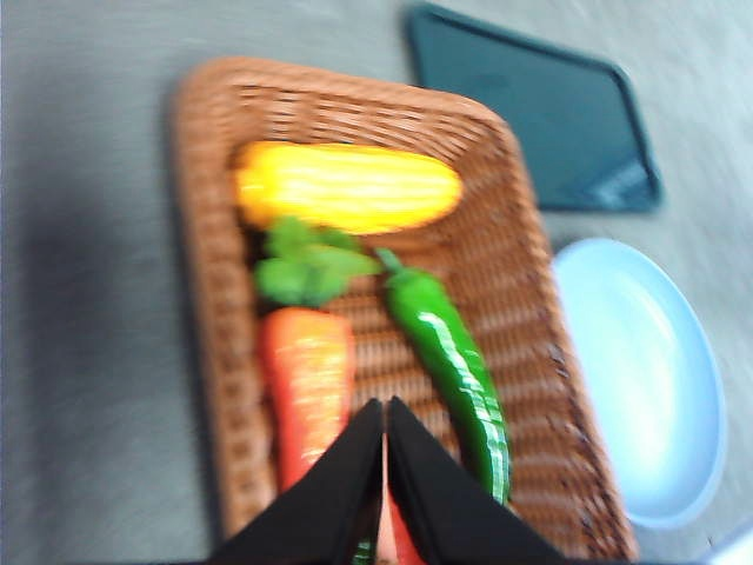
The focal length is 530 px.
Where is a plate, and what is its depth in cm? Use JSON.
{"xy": [637, 332], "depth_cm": 43.6}
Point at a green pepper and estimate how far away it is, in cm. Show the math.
Location: (419, 305)
Edge pixels: (433, 379), (481, 355)
Span in the image = √((481 - 433)² + (379 - 355)²) = 54 px
Actual span ≈ 2.9 cm
Depth = focal length × actual span / span in the image = 530 × 2.9 / 54 = 28.5 cm
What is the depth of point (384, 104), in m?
0.287
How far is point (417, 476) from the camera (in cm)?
8.8
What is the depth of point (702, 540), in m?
0.402
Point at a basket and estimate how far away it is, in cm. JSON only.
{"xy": [487, 250], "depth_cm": 32.7}
